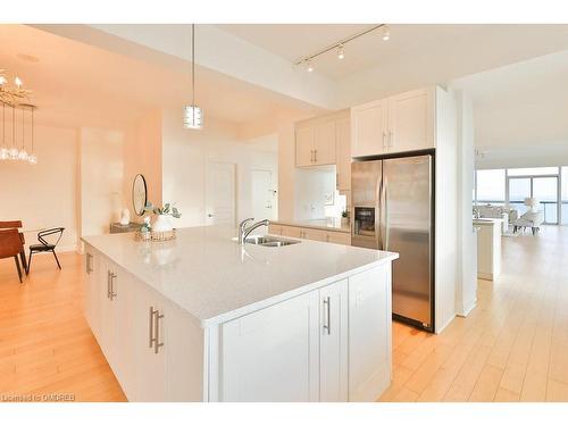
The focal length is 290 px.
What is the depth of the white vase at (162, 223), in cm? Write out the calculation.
Edge pixels: (152, 225), (174, 225)
Real size ≈ 19.3 cm
Size in pixels = 174 - 152 = 22 px
Distance from the camera = focal length × real size / size in pixels = 290 × 19.3 / 22 = 254.4 cm
